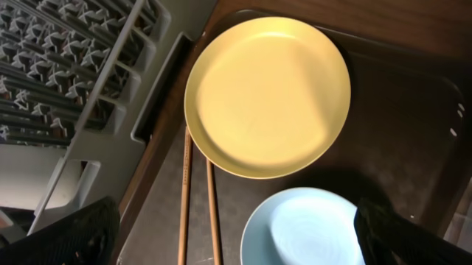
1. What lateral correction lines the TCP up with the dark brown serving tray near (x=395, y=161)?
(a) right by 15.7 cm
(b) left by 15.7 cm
(a)
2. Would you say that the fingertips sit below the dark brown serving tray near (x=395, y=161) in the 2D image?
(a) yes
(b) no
(a)
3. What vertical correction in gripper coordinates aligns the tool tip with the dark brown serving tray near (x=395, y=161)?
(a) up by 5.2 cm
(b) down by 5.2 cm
(b)
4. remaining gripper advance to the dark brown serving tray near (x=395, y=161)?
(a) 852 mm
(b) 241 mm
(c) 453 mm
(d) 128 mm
(d)
